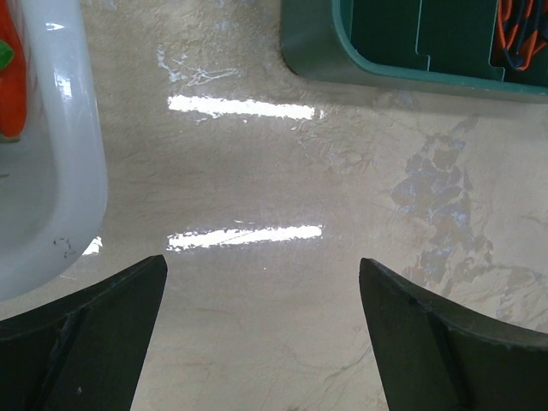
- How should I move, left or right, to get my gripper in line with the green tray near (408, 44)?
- Right.
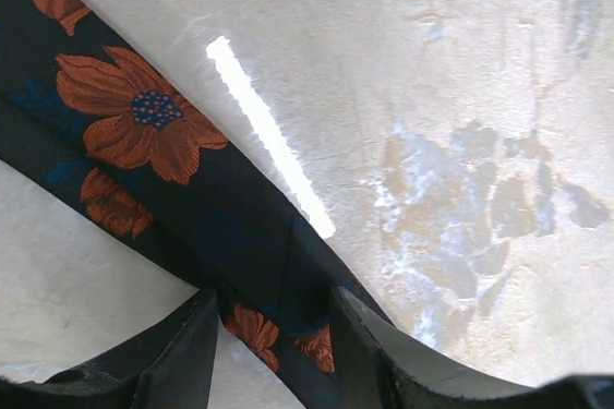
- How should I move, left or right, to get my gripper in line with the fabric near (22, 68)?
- Left.
